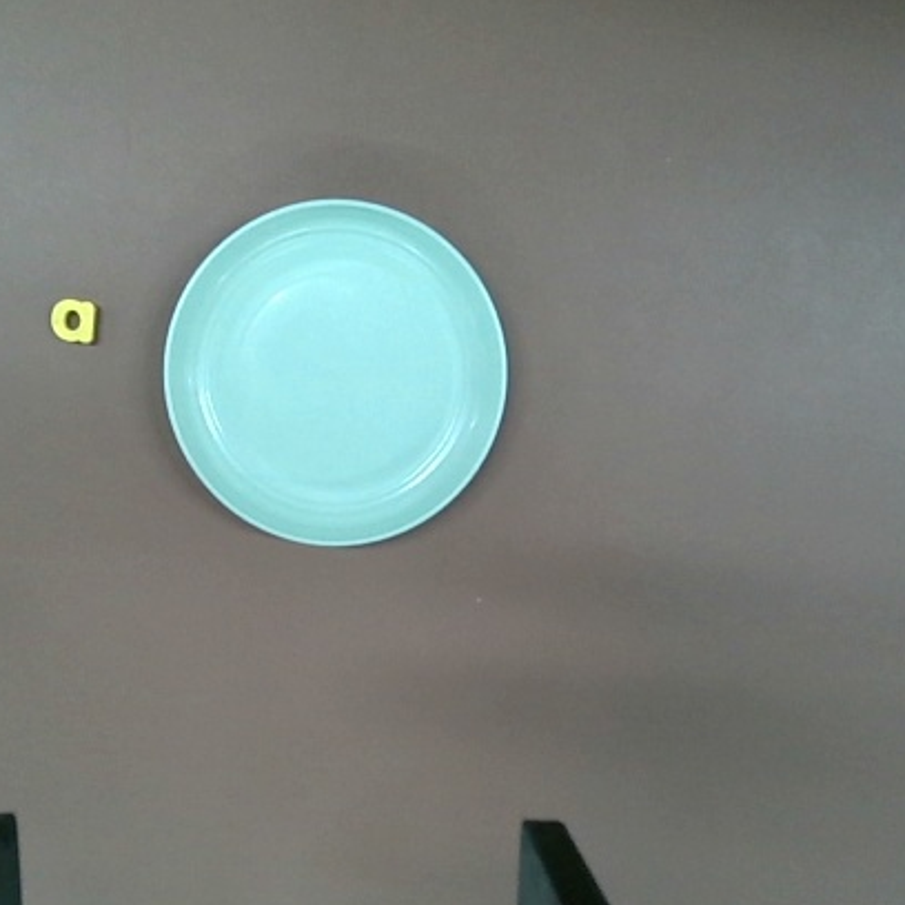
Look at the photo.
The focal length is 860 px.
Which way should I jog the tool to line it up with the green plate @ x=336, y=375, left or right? right
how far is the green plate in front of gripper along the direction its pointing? ~14.3 inches
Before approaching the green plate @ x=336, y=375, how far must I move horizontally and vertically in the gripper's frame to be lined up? right 0.6 inches; up 4.3 inches
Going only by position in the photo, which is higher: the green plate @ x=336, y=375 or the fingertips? the green plate @ x=336, y=375
